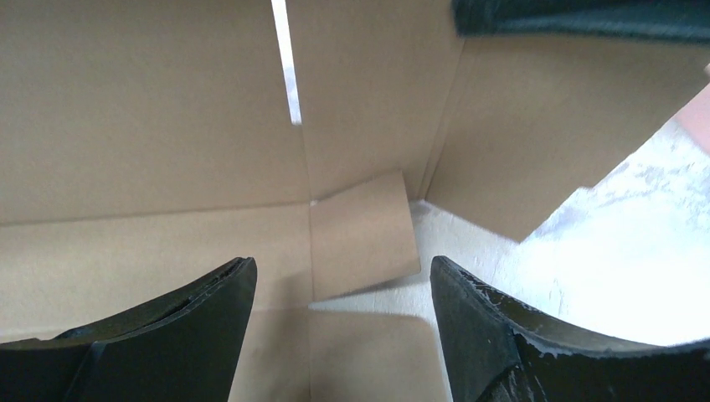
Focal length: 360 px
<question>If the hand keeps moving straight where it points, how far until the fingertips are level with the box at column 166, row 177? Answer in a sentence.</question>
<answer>Ignoring sideways offset, the box at column 166, row 177 is ahead of the fingertips along the gripper's pointing direction by 43 mm.</answer>
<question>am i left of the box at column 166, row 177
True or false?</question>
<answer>false</answer>
